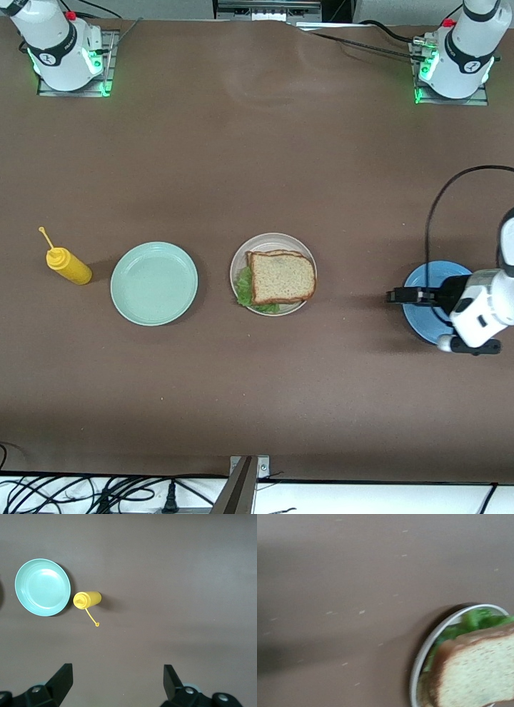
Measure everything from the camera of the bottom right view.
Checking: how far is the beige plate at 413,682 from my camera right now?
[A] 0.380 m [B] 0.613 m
[A] 0.380 m
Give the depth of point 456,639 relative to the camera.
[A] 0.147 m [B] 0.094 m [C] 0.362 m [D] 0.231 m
[C] 0.362 m
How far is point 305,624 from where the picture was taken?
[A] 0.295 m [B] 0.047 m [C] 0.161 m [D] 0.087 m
[A] 0.295 m
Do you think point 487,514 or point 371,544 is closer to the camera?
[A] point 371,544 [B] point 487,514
[A] point 371,544
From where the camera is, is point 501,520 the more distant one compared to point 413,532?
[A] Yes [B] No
[A] Yes
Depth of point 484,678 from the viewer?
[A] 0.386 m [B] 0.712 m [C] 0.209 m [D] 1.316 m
[A] 0.386 m
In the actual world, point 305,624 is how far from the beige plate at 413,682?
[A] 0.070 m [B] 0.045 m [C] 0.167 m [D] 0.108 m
[C] 0.167 m
